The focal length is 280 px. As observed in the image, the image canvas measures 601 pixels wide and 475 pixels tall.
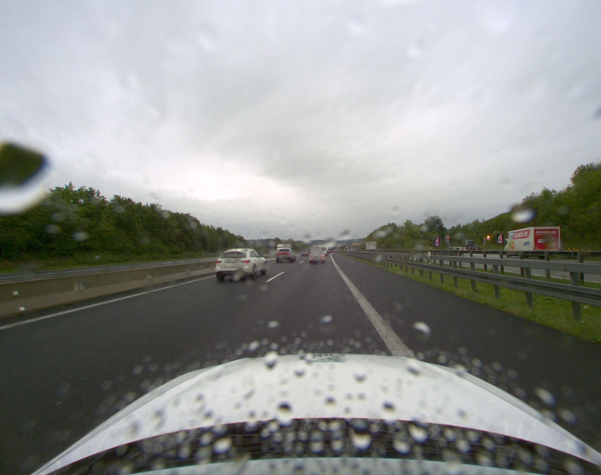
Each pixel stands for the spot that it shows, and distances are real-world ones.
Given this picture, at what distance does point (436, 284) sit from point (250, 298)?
7.32 m

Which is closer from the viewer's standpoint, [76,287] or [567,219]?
[76,287]

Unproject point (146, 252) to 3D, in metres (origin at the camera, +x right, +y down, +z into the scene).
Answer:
(-30.30, 3.02, 58.03)

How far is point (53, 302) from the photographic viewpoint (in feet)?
27.3

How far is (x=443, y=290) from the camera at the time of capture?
974cm

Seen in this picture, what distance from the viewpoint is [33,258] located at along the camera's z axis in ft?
113

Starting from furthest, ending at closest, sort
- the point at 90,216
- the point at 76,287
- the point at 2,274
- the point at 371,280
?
the point at 90,216
the point at 2,274
the point at 371,280
the point at 76,287

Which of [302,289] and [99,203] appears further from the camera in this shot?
[99,203]

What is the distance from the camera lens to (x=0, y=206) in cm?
3402

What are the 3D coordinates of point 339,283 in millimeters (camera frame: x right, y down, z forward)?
(1780, 2033, 12249)

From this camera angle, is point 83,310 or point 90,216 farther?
point 90,216

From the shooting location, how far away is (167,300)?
359 inches

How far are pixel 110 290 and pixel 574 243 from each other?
5026cm

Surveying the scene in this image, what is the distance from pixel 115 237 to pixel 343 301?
52.3 m

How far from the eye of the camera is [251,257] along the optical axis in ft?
48.2

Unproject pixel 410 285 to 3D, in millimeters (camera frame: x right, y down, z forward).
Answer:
(4461, 1926, 10946)

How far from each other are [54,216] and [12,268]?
885cm

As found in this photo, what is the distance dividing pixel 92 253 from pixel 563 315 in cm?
5258

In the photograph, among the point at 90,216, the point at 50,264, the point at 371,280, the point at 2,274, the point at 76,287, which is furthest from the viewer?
the point at 90,216

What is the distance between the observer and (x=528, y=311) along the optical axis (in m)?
5.86

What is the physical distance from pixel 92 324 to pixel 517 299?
10.7 meters

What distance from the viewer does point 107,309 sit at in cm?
788

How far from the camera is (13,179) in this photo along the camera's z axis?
36588mm
